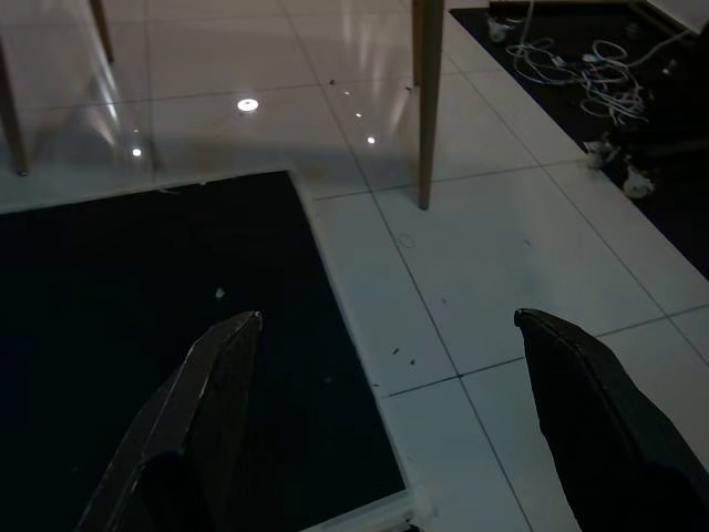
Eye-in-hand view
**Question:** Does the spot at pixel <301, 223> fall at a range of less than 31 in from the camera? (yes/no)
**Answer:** no

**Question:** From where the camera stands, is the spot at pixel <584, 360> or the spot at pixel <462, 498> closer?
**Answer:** the spot at pixel <584, 360>

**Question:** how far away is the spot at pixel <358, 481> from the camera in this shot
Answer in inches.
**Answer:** approximately 31.0 in

